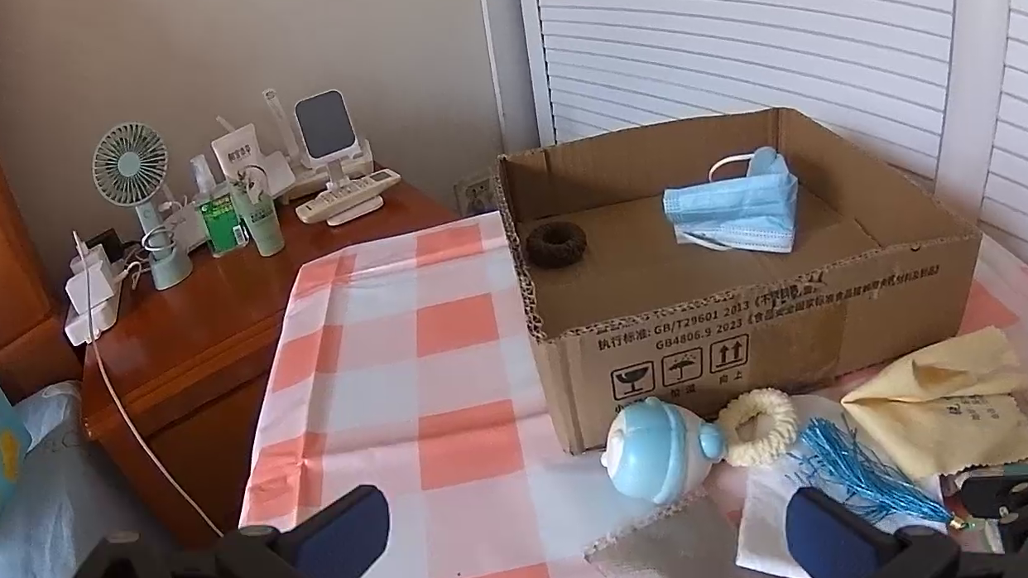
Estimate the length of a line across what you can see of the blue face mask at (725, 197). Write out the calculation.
Physical size ~ 8.6 cm
Endpoints: (663, 195), (796, 201)
Apparent size = sqrt((796 - 663)**2 + (201 - 195)**2) = 133 px
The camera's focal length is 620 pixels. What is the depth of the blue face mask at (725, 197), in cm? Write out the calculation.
Depth = focal length * physical size / apparent size = 620 * 8.6 / 133 = 40.1 cm
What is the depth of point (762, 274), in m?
0.38
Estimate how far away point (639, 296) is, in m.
0.37
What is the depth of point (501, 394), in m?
0.35
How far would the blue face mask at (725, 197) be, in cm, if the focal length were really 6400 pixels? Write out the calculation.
Depth = focal length * physical size / apparent size = 6400 * 8.6 / 133 = 413.8 cm
